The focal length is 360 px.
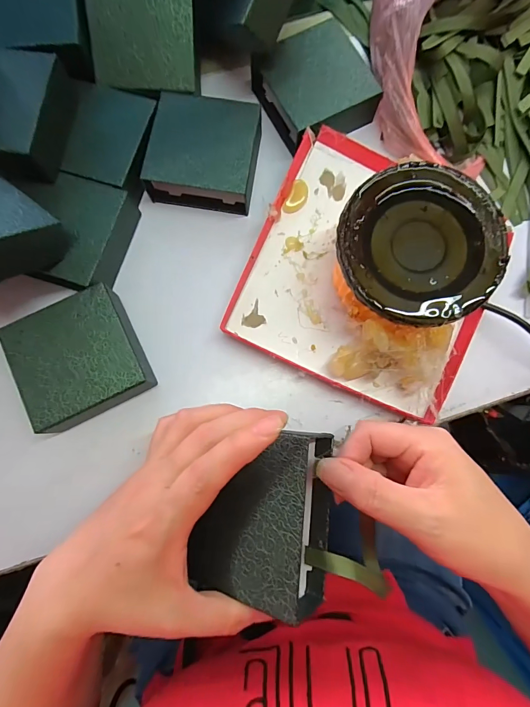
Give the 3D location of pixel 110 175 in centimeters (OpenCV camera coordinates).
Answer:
(-13.2, -15.3, 30.9)

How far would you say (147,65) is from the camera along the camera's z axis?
1.066ft

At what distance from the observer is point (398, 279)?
255mm

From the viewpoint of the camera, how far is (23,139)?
10.88 inches

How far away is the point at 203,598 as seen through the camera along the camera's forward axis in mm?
193

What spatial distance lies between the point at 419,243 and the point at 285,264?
0.371 ft

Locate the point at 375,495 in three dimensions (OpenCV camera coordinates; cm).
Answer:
(5.9, 7.6, 19.2)

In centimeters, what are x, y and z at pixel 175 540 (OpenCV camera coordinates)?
(-4.6, 9.6, 18.4)

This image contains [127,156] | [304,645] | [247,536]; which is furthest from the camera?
[127,156]

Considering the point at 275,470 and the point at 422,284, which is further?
the point at 422,284

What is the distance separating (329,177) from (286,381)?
190 mm

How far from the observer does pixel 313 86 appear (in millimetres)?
327

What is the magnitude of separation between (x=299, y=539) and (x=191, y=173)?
29.6cm

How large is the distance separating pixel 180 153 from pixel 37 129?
110 mm

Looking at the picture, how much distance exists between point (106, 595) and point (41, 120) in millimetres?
340

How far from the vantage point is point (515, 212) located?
1.129 feet

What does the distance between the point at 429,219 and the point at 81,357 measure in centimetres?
28.2

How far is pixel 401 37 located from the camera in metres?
0.311

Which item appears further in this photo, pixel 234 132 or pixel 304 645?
pixel 234 132

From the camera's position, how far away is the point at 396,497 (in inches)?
7.58

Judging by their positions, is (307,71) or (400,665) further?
(307,71)

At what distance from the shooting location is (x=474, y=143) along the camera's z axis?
0.339 metres

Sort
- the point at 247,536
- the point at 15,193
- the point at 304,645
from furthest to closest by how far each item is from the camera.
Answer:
1. the point at 15,193
2. the point at 304,645
3. the point at 247,536
